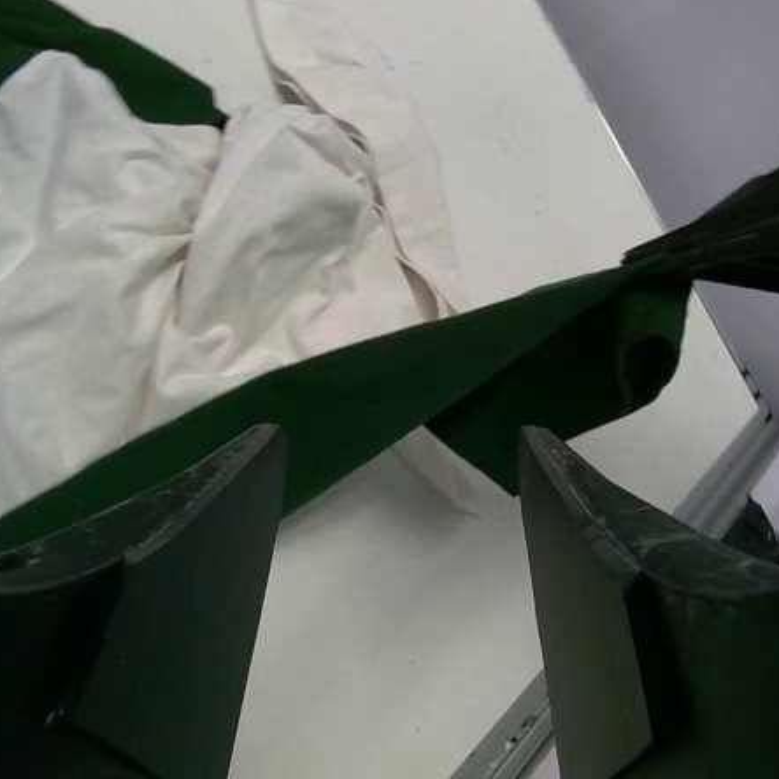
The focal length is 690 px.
1. If one sentence says the green cloth at (567, 357) is not left of centre and another says the green cloth at (567, 357) is not right of centre, which sentence is wrong, the first or the second?
the second
2. Turned upside down by a half turn, would the image show the white cloth at (107, 269) in its left half?
no
